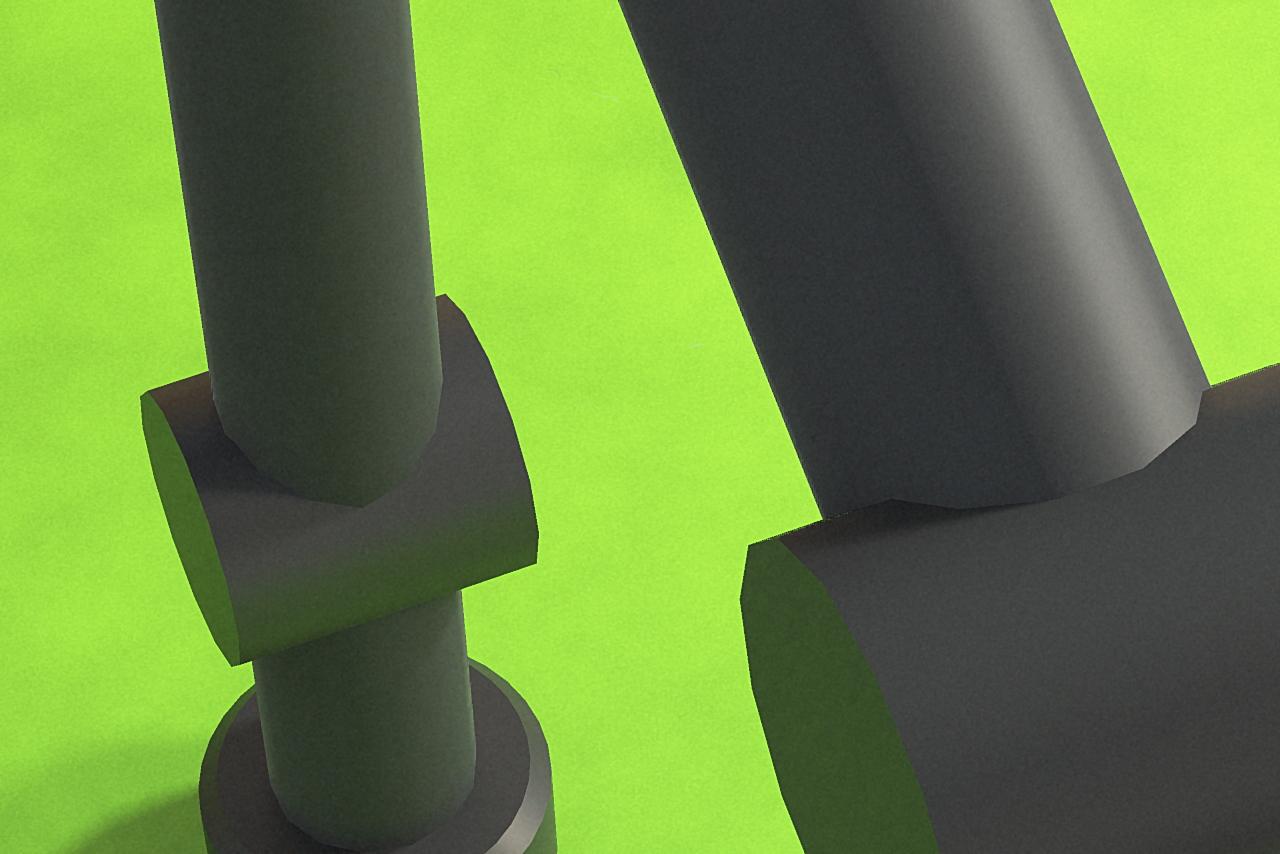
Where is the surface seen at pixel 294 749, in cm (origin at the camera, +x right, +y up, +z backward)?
(-6.6, -6.1, -89.2)

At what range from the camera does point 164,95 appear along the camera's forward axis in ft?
3.586

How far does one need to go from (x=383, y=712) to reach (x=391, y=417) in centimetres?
8.2

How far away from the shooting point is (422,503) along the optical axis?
833 millimetres

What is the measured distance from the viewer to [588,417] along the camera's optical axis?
3.365ft

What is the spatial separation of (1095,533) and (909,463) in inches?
0.80

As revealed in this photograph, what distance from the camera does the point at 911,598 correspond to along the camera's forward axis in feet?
1.439

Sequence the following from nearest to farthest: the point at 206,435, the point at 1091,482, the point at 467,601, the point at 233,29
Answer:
the point at 1091,482 → the point at 233,29 → the point at 206,435 → the point at 467,601

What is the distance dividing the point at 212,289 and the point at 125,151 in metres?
0.292

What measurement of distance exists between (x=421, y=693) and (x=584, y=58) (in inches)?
10.17

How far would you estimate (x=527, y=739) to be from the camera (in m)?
0.926

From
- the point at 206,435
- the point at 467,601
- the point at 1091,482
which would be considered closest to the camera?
the point at 1091,482

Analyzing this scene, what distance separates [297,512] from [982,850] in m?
0.406

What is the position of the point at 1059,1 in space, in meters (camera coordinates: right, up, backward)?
(0.099, 0.100, -1.104)

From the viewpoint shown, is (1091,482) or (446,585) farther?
(446,585)

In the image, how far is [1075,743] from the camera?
1.423 feet

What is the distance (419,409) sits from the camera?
82.3 centimetres

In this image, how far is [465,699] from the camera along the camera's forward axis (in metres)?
0.898

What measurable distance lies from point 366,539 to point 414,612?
1.30 inches

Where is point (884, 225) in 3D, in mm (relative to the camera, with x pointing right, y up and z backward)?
(24, 19, -453)

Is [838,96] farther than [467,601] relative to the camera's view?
No

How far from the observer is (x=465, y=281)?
41.44 inches
